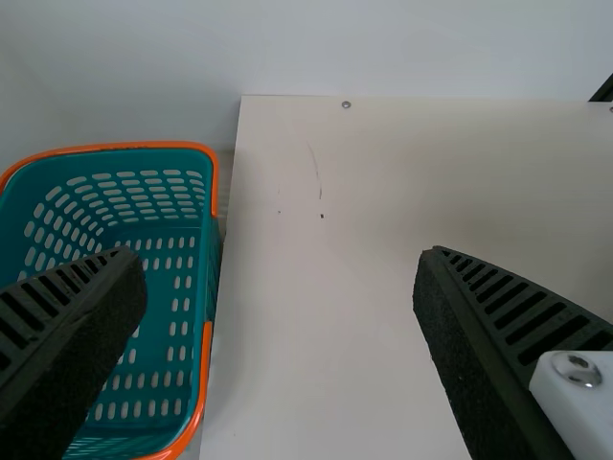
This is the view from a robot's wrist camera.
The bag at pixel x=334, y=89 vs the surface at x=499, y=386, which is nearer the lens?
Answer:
not found
Give a pixel on the teal slotted basket, and its distance along the optical axis in centimeters.
Answer:
x=115, y=148, 46.9 centimeters
Does the gap between the lens and the surface at x=347, y=84 exceed 43 centimeters?
Answer:
yes
Checking: how far is the surface at x=163, y=227 from my camera right now in centimeters? Number only.
Answer:
60.6
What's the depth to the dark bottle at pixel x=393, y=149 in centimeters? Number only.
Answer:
no dark bottle in this image
